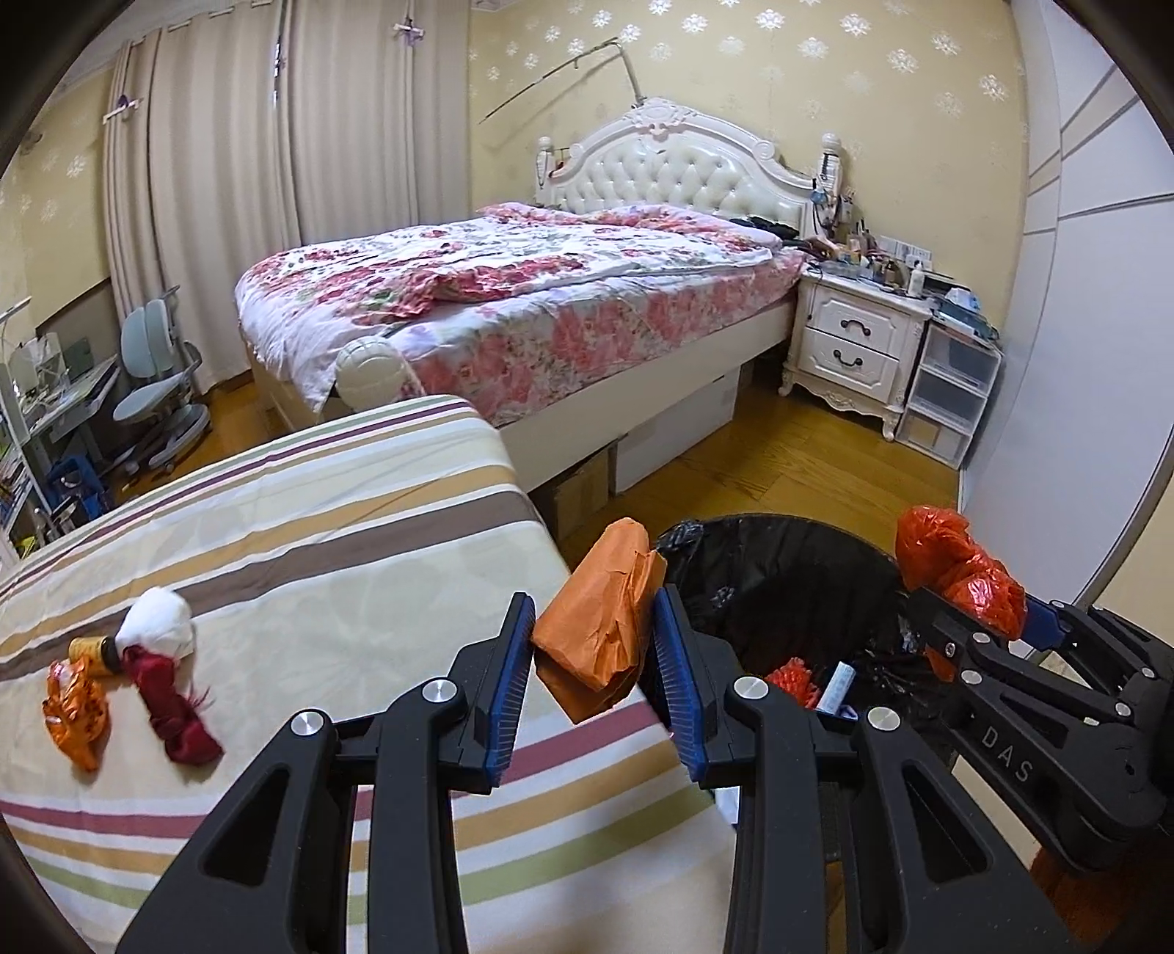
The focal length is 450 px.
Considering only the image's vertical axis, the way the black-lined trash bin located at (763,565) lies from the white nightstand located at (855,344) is down.
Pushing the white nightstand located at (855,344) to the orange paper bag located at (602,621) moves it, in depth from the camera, closer
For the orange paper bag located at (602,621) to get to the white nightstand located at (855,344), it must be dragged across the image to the right.
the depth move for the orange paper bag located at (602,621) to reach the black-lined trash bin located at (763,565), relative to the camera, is farther
